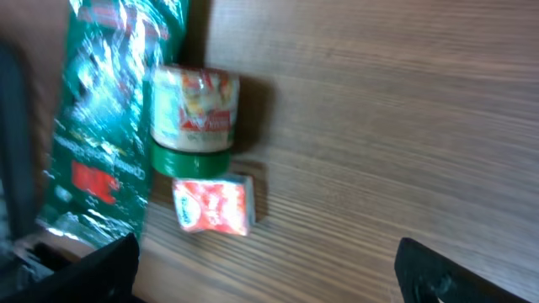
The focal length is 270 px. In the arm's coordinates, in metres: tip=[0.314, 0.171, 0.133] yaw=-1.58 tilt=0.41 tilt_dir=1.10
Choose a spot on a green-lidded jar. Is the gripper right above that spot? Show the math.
Green-lidded jar: at (195, 93)
Going straight down, the gripper lands at: (332, 151)
Gap right in the picture ≈ -0.090 m
Gap up in the picture ≈ 0.049 m
Picture right, in the arm's axes = (cos(yaw), sin(yaw)) = (cos(-1.58), sin(-1.58)) = (-0.009, -1.000)
Picture up, in the arm's axes = (-sin(yaw), cos(yaw)) = (1.000, -0.009)
Move = gap right · picture right + gap up · picture up = -0.090 · (-0.009, -1.000) + 0.049 · (1.000, -0.009) = (0.050, 0.090) m
Goal = tip + move = (0.314, 0.171) + (0.050, 0.090) = (0.364, 0.261) m
Distance to move = √(0.050² + 0.090²) = 0.103 m
Lined up (within 0.02 m)? 0.103 ≥ 0.02, so no
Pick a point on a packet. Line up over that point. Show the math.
Packet: at (126, 33)
Going straight down, the gripper lands at: (332, 151)
Gap right in the picture ≈ -0.179 m
Gap up in the picture ≈ 0.098 m
Picture right, in the arm's axes = (cos(yaw), sin(yaw)) = (cos(-1.58), sin(-1.58)) = (-0.009, -1.000)
Picture up, in the arm's axes = (-sin(yaw), cos(yaw)) = (1.000, -0.009)
Move = gap right · picture right + gap up · picture up = -0.179 · (-0.009, -1.000) + 0.098 · (1.000, -0.009) = (0.100, 0.178) m
Goal = tip + move = (0.314, 0.171) + (0.100, 0.178) = (0.414, 0.349) m
Distance to move = √(0.100² + 0.178²) = 0.204 m
Lined up before the move (within 0.02 m)? 0.204 ≥ 0.02, so no
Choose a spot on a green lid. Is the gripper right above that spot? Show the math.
Green lid: at (178, 164)
Going straight down, the gripper lands at: (332, 151)
Gap right in the picture ≈ -0.108 m
Gap up in the picture ≈ -0.006 m
Picture right, in the arm's axes = (cos(yaw), sin(yaw)) = (cos(-1.58), sin(-1.58)) = (-0.009, -1.000)
Picture up, in the arm's axes = (-sin(yaw), cos(yaw)) = (1.000, -0.009)
Move = gap right · picture right + gap up · picture up = -0.108 · (-0.009, -1.000) + (-0.006) · (1.000, -0.009) = (-0.005, 0.108) m
Goal = tip + move = (0.314, 0.171) + (-0.005, 0.108) = (0.309, 0.279) m
Distance to move = √((-0.005)² + 0.108²) = 0.108 m
Lined up (within 0.02 m)? 0.108 ≥ 0.02, so no
